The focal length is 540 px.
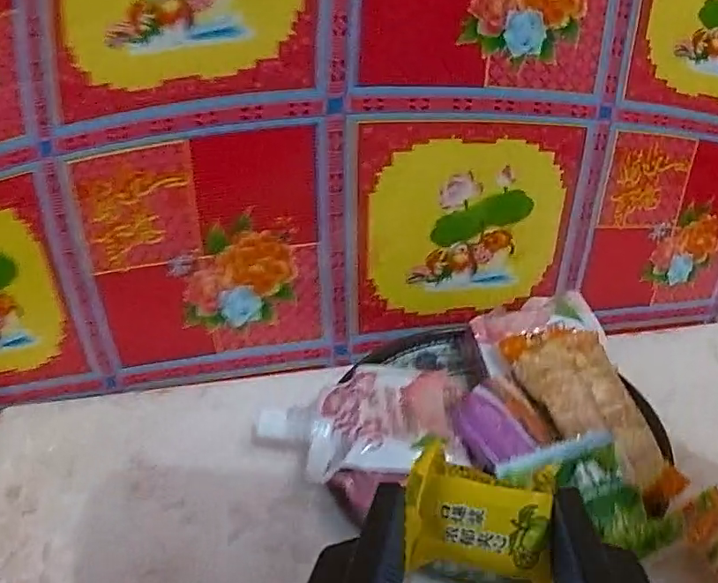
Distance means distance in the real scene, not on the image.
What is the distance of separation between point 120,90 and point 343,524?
0.226 meters

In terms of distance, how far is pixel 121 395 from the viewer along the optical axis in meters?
0.302

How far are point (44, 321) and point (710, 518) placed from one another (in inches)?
14.39

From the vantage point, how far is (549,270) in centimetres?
32.0

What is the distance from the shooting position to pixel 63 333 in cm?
28.7

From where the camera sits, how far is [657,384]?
296 mm

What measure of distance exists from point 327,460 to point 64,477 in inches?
6.02

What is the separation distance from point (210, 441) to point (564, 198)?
239mm

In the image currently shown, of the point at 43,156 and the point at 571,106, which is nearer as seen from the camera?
the point at 43,156

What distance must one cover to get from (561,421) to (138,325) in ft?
0.764

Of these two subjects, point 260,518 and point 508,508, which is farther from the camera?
point 260,518

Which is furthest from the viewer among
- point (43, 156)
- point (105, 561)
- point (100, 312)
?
point (100, 312)

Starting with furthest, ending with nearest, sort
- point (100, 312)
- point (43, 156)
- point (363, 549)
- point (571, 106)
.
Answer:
point (100, 312), point (571, 106), point (43, 156), point (363, 549)

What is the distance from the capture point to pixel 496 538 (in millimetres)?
101

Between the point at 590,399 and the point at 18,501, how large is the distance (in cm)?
29.9

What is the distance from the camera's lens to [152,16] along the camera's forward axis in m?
0.211

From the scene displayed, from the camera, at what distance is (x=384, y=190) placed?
0.912 feet

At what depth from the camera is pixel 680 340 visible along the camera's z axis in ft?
1.097

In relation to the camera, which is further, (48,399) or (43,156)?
(48,399)

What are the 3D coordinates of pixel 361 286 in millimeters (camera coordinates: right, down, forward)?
(1, -3, 307)

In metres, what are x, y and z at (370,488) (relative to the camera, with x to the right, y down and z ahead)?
(0.003, 0.082, 0.217)

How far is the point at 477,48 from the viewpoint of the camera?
243 mm

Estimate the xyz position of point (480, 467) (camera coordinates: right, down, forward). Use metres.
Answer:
(0.051, 0.075, 0.217)
